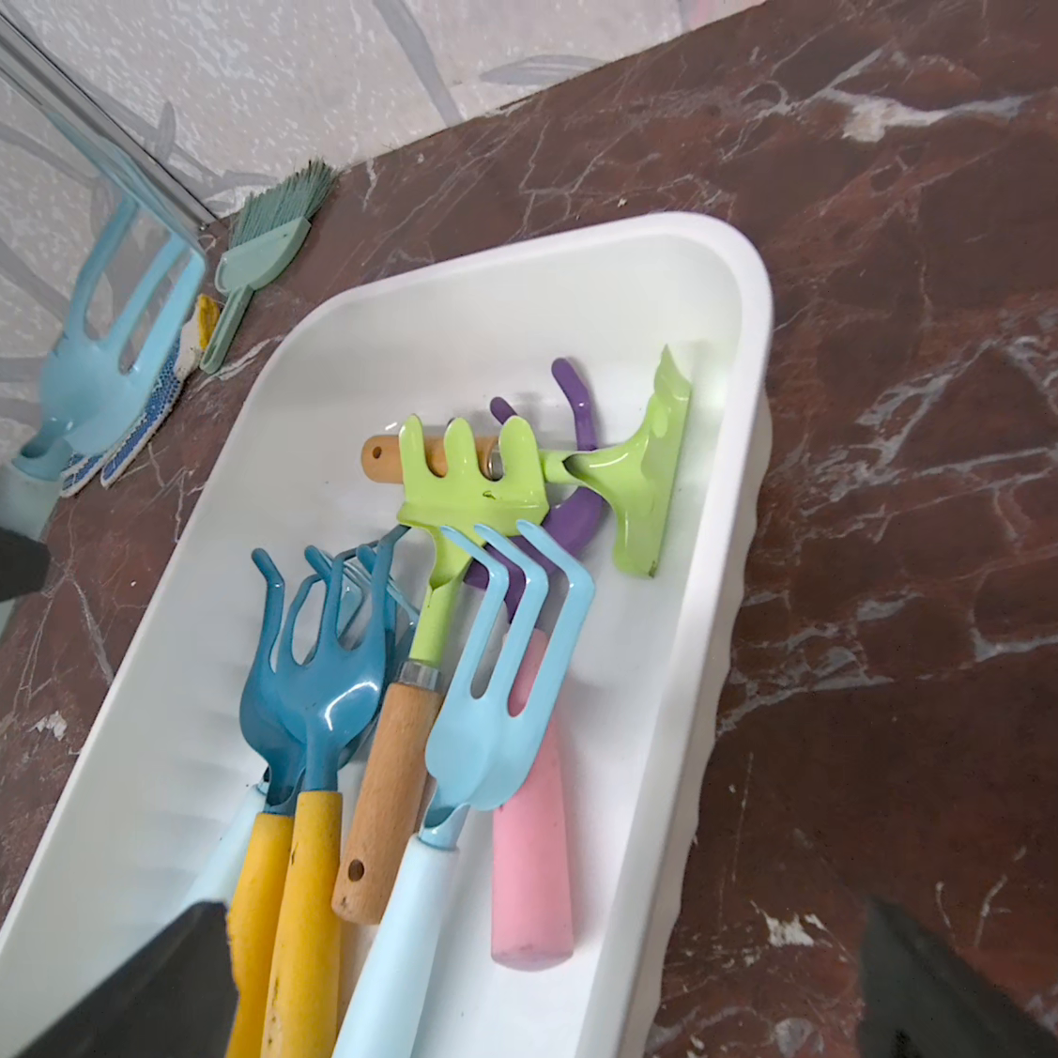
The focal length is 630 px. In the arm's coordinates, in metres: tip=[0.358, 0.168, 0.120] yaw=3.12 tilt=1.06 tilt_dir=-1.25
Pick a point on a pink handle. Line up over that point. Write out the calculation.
Pink handle: pixel (529, 897)
Spot straight below the gripper: (647, 931)
Error right in the picture ≈ -0.058 m
Error up in the picture ≈ 0.009 m
Picture right, in the arm's axes = (cos(yaw), sin(yaw)) = (cos(3.12), sin(3.12)) = (-1.000, 0.022)
Picture up, in the arm's axes = (-sin(yaw), cos(yaw)) = (-0.022, -1.000)
Move = error right × picture right + error up × picture up = -0.058 × (-1.000, 0.022) + 0.009 × (-0.022, -1.000) = (0.058, -0.010) m
Goal = tip + move = (0.358, 0.168) + (0.058, -0.010) = (0.416, 0.158) m
Length of the move = √(0.058² + (-0.010)²) = 0.059 m
Lined up to begin with (within 0.02 m)? 0.059 ≥ 0.02, so no
